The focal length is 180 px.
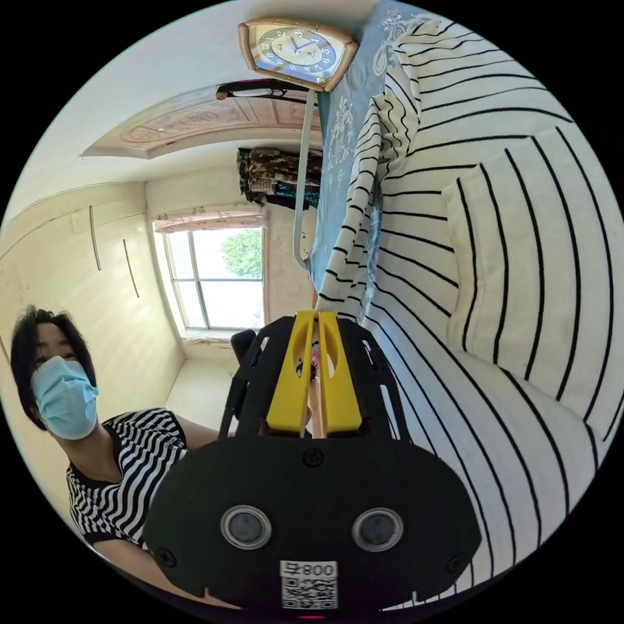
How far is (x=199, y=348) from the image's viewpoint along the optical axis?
13.750ft

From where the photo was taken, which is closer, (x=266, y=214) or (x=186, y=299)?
(x=266, y=214)

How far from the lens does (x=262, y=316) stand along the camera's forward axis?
4189 mm

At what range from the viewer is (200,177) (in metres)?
2.20

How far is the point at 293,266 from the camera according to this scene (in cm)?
340.0

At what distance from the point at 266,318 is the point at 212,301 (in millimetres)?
1385

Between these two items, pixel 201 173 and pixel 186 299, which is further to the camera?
pixel 186 299

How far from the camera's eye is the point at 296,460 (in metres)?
0.04

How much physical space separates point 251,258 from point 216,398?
3.18 metres

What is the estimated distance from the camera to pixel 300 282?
363.9 cm

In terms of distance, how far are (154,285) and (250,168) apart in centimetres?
317.0

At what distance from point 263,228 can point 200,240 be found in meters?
1.44

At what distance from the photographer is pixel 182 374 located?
12.475 ft

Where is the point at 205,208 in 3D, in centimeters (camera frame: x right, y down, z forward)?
(-192.0, -190.3, 250.7)

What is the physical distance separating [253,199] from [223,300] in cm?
253.0

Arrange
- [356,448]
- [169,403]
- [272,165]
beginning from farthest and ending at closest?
[169,403]
[272,165]
[356,448]

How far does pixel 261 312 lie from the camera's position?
13.589 feet

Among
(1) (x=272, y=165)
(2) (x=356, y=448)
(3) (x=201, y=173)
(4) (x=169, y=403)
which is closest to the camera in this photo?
(2) (x=356, y=448)

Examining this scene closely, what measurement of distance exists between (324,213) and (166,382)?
15.741 ft

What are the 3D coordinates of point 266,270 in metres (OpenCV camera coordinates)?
(-0.937, -0.923, 3.418)

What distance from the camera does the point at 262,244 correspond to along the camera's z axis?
312.0cm

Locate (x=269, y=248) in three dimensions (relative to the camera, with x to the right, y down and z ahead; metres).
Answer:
(-0.841, -1.287, 3.179)
